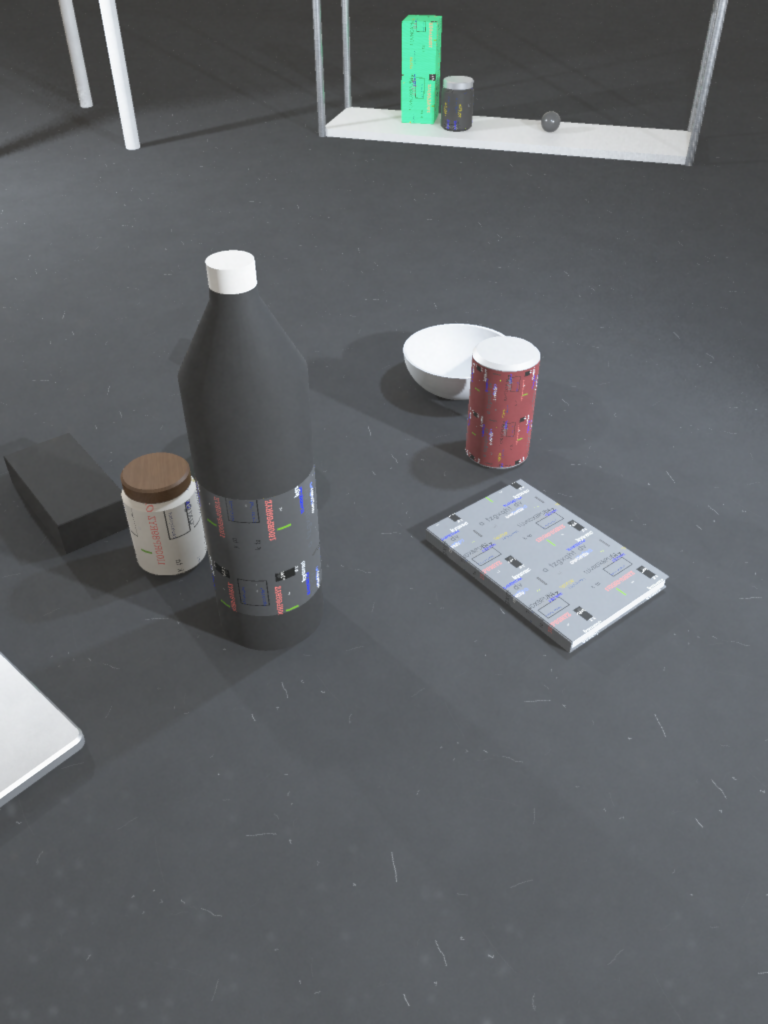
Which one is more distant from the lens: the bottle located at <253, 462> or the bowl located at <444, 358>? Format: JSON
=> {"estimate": "bowl"}
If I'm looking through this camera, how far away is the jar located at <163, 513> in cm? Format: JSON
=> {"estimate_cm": 71.8}
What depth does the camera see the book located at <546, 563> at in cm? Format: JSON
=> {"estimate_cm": 76.1}
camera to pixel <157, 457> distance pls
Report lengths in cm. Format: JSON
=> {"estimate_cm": 74.2}
